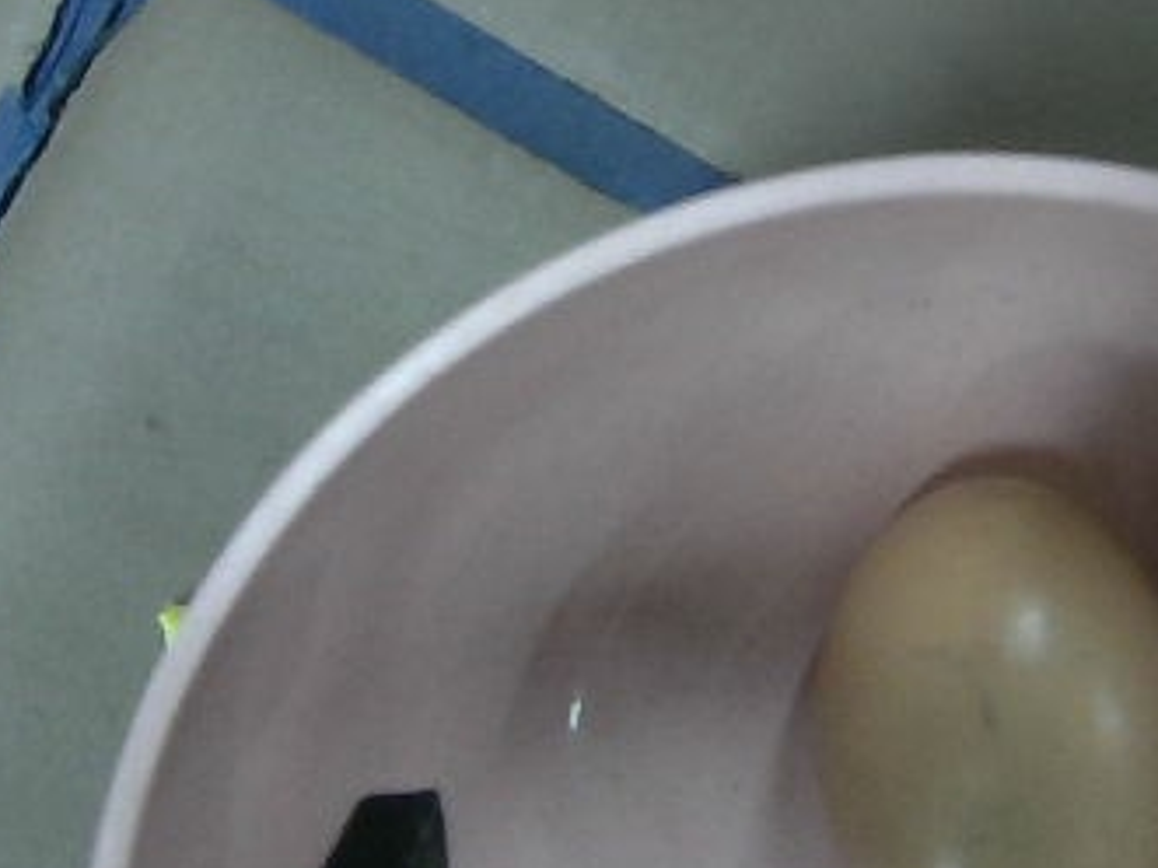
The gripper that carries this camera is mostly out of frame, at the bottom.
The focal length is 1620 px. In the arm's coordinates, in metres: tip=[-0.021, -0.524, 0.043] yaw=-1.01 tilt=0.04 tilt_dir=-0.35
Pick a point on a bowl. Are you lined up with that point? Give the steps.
Bowl: pixel (533, 589)
Spot straight below the gripper: (919, 790)
Offset right in the image ≈ -0.043 m
Offset up in the image ≈ 0.016 m
Image right, in the arm's axes = (cos(yaw), sin(yaw)) = (cos(-1.01), sin(-1.01)) = (0.532, -0.847)
Image up, in the arm's axes = (-sin(yaw), cos(yaw)) = (0.847, 0.532)
Move = offset right × image right + offset up × image up = -0.043 × (0.532, -0.847) + 0.016 × (0.847, 0.532) = (-0.009, 0.045) m
New position = tip + move = (-0.021, -0.524) + (-0.009, 0.045) = (-0.030, -0.479) m
Distance to move = √((-0.009)² + 0.045²) = 0.046 m
Lined up (within 0.02 m)? 0.046 ≥ 0.02, so no
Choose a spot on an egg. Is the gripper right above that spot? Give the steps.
Egg: pixel (998, 680)
Spot straight below the gripper: (919, 790)
Offset right in the image ≈ 0.009 m
Offset up in the image ≈ 0.012 m
Image right, in the arm's axes = (cos(yaw), sin(yaw)) = (cos(-1.01), sin(-1.01)) = (0.532, -0.847)
Image up, in the arm's axes = (-sin(yaw), cos(yaw)) = (0.847, 0.532)
Move = offset right × image right + offset up × image up = 0.009 × (0.532, -0.847) + 0.012 × (0.847, 0.532) = (0.015, -0.001) m
New position = tip + move = (-0.021, -0.524) + (0.015, -0.001) = (-0.006, -0.525) m
Distance to move = √(0.015² + (-0.001)²) = 0.015 m
Lined up (within 0.02 m)? 0.015 < 0.02, so yes
